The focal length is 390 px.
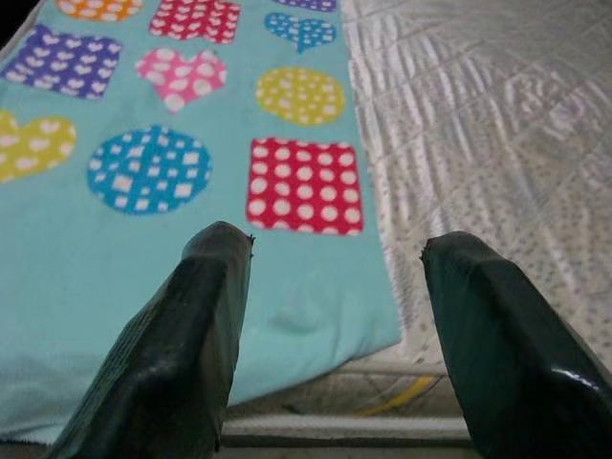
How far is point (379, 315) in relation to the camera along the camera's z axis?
14.84 inches

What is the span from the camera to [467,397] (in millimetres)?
79

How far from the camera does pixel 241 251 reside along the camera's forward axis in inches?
3.36

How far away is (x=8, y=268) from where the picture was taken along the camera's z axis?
1.120ft

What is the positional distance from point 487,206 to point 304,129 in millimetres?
262

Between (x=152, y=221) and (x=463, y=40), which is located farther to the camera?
(x=463, y=40)

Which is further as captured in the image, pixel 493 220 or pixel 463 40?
pixel 463 40

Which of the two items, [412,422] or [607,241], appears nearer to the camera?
[412,422]

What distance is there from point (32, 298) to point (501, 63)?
2.731 feet

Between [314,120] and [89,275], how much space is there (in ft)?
1.112

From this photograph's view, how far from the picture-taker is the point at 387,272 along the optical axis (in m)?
0.415

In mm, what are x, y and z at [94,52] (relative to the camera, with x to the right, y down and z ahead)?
(-296, -242, 539)

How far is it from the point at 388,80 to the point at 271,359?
49.9 cm

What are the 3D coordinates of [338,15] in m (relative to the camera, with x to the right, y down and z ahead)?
(0.061, -0.401, 0.738)

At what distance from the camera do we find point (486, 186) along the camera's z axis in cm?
52.7

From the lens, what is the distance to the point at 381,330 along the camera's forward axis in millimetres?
367

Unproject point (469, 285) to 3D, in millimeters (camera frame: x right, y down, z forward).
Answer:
(32, 12, 75)

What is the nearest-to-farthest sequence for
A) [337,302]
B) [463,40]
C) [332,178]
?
[337,302]
[332,178]
[463,40]

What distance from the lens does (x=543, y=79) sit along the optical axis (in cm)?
74.0

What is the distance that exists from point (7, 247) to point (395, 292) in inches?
14.66

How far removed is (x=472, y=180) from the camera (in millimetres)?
532

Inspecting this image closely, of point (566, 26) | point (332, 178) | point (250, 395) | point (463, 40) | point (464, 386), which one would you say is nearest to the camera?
point (464, 386)

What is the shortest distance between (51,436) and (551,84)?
0.911 m
